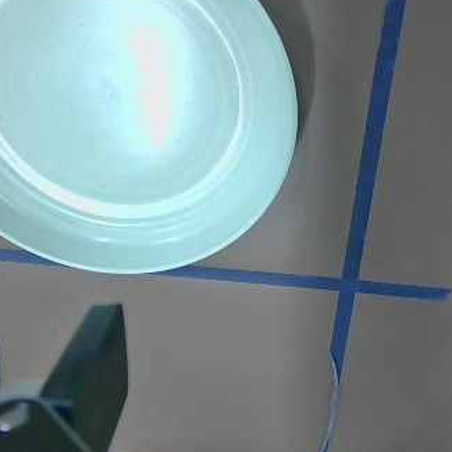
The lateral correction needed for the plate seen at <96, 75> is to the left.
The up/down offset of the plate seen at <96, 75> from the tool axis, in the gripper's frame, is 44 mm up.
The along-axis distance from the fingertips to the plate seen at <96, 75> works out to 181 mm.
